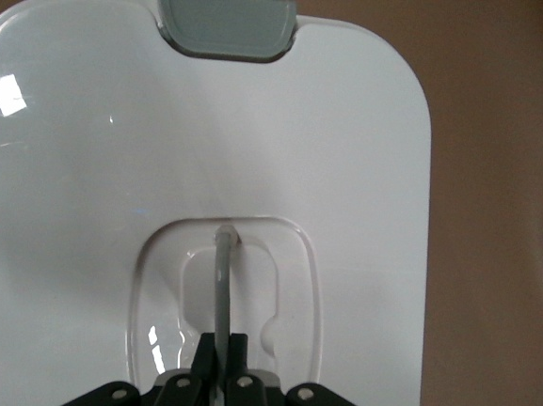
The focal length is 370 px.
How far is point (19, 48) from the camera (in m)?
0.157
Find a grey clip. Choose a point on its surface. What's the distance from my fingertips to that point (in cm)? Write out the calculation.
Where the fingertips would meet: pixel (222, 367), depth ~ 16.4 cm
Grey clip: pixel (241, 30), depth ~ 17.2 cm
Forward = object depth - fingertip depth = 17.2 - 16.4 = 0.8 cm
Right of the fingertips ~ 0.8 cm
Down from the fingertips ~ -15.7 cm
Straight-line distance = sqrt(forward**2 + right**2 + down**2) = sqrt(0.8**2 + 0.8**2 + (-15.7)**2) = 15.7 cm
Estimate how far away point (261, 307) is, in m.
0.194
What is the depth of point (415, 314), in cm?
20.6
